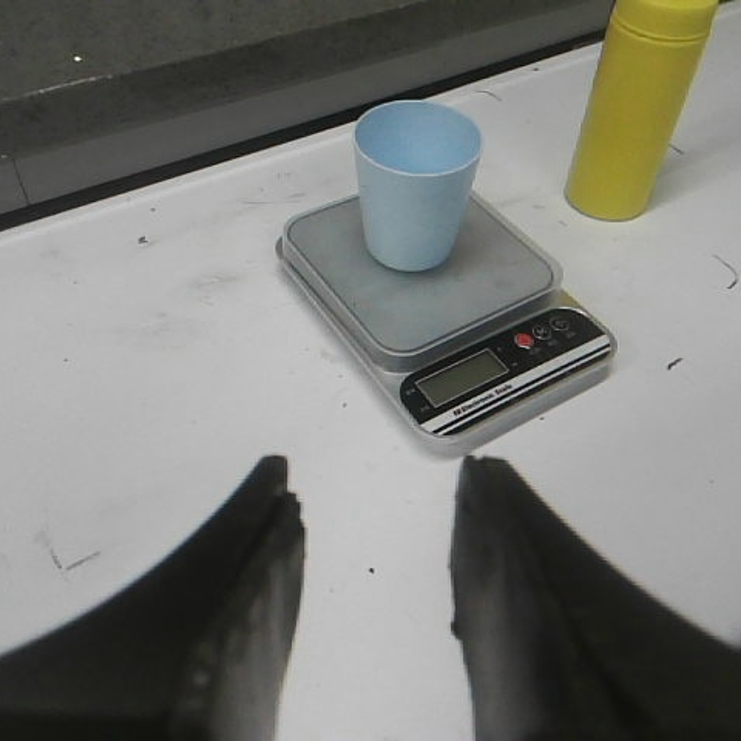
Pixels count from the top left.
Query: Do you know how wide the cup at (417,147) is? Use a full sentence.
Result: To fit around the cup at (417,147), the fingers should spread 0.064 m.
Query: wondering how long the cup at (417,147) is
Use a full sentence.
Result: Judging from the image, the cup at (417,147) is about 0.101 m long.
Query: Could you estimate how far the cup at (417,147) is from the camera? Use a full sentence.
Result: The image puts the cup at (417,147) at a depth of 0.464 m.
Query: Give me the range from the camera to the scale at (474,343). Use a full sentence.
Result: The estimated depth of the scale at (474,343) from the camera is 0.457 m.
